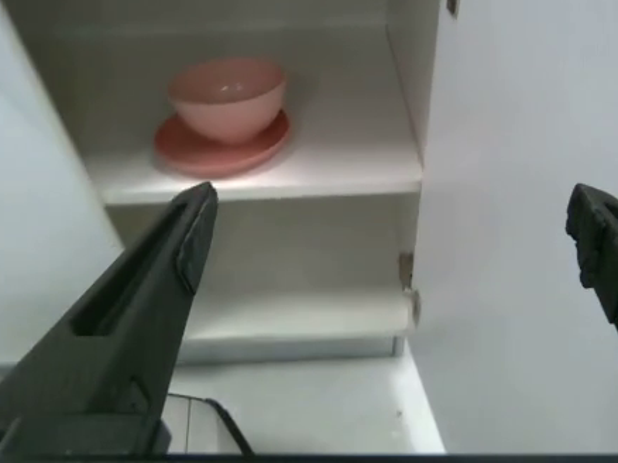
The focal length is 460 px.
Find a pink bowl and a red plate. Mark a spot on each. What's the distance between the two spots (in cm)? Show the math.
Pink bowl: at (219, 83), depth ≈ 58.8 cm
Red plate: at (203, 158), depth ≈ 52.1 cm
Difference in the image plane ≈ 10.3 cm
Depth difference = 58.8 − 52.1 = 6.7 cm
Total distance = √(difference in the image plane² + depth difference²) = √(10.3² + 6.7²) = 12.3 cm
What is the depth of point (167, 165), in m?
0.535
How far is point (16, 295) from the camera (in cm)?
57.7
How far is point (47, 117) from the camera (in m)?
0.412
